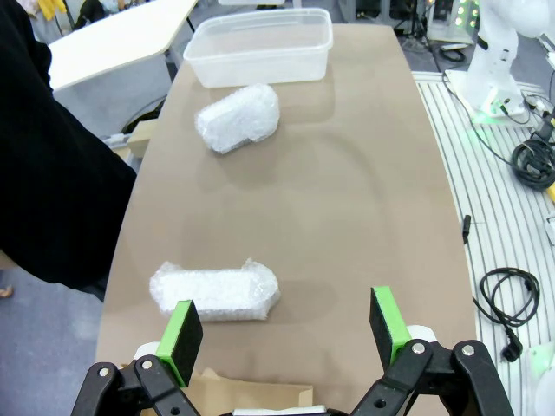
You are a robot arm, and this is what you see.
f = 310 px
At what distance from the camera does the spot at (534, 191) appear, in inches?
Approx. 24.1 inches
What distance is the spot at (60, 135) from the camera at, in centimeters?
Approx. 47.9 centimeters
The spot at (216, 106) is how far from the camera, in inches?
Approx. 21.5 inches
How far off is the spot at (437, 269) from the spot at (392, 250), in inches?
Approx. 3.0 inches
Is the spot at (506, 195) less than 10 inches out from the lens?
No
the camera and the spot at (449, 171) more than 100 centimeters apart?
No
